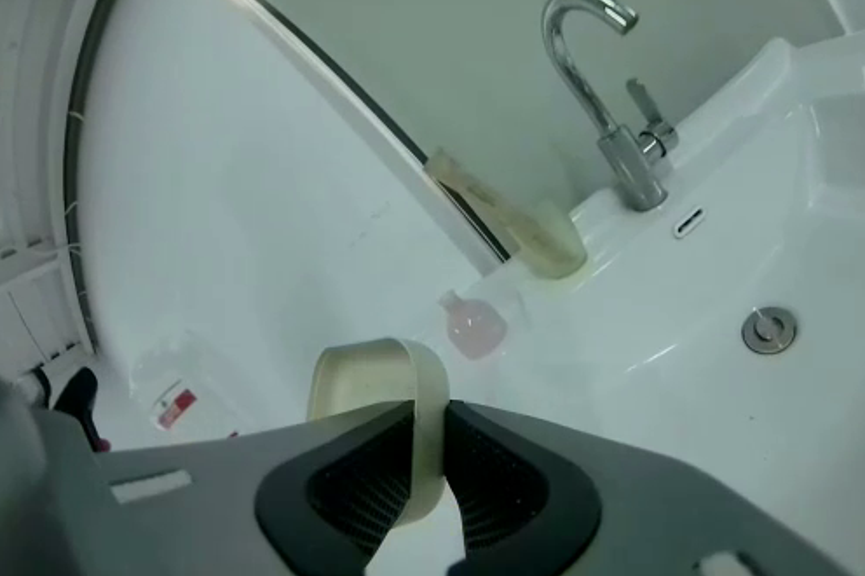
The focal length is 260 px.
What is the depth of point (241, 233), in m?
0.502
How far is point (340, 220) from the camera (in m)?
0.438
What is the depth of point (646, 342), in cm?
20.1
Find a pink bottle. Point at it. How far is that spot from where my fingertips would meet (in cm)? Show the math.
Where the fingertips would meet: pixel (422, 401), depth ≈ 10.7 cm
Pink bottle: pixel (476, 329), depth ≈ 34.1 cm
Ahead = object depth − fingertip depth = 34.1 − 10.7 = 23.4 cm
Right of the fingertips ≈ 5.7 cm
Down from the fingertips ≈ 1.5 cm
Straight-line distance = √(ahead² + right² + down²) = √(23.4² + 5.7² + 1.5²) = 24.1 cm
